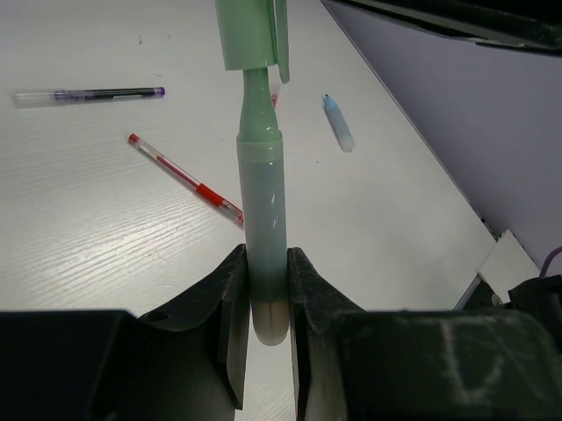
[request] From this vantage point, how far off is pixel (535,230)?
[reply] about 65.0 cm
[request] Is it the case that pixel (258,57) lies farther from the camera than pixel (400,85)? (Y/N)
[reply] N
[request] Which one is deeper in the image, pixel (522,294) or pixel (421,98)?
[reply] pixel (421,98)
[request] Give me the range from the camera to pixel (48,60).
[reply] about 33.7 cm
[request] For this image, determine the depth of pixel (336,57).
[reply] about 64.5 cm
[request] How far is pixel (48,60) from pixel (535,230)?
[reply] about 80.1 cm
[request] Estimate, in the real 3D scene, the distance from pixel (336,57) to pixel (421,98).
[reply] about 20.3 cm
